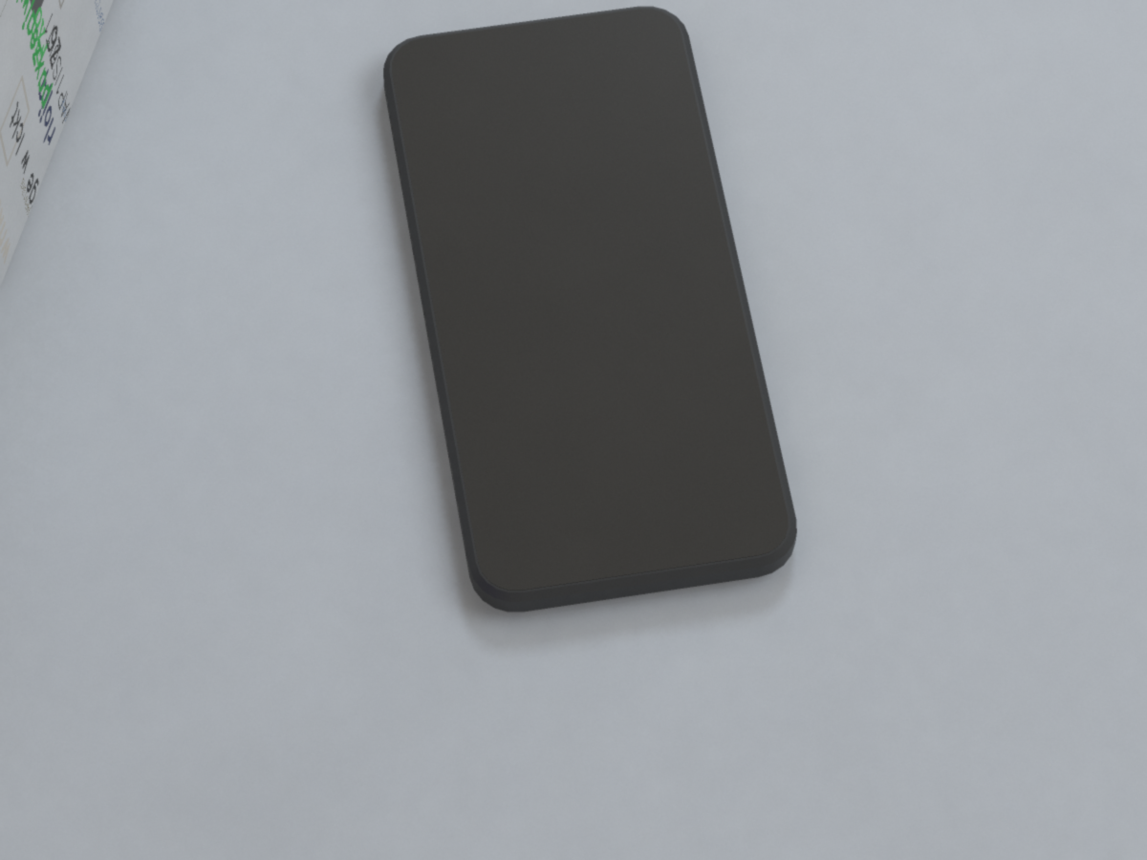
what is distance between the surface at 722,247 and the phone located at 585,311 Around 1.4 inches
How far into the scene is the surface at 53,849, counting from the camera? Around 31.6 inches
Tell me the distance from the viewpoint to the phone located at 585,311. Around 33.7 inches
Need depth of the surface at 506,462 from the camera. Around 33.0 inches
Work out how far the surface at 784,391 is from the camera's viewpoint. Around 33.7 inches
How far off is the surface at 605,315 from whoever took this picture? Around 33.7 inches
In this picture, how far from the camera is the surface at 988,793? Around 31.9 inches
